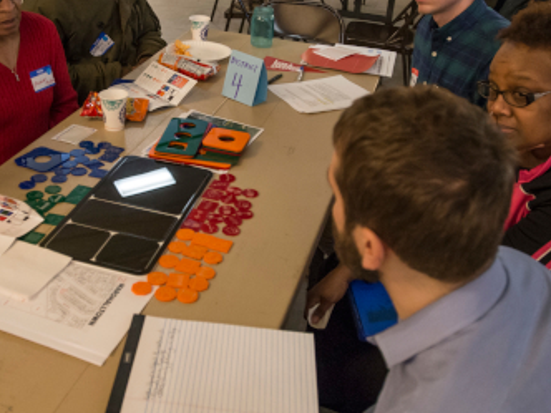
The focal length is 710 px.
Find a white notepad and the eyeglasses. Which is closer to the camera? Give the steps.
White notepad: pixel (218, 380), depth ≈ 103.3 cm
Eyeglasses: pixel (510, 95), depth ≈ 131.1 cm
Depths: 103.3 < 131.1
Closer: white notepad
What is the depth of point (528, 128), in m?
1.299
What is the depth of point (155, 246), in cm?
129.9
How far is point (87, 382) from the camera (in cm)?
102.9
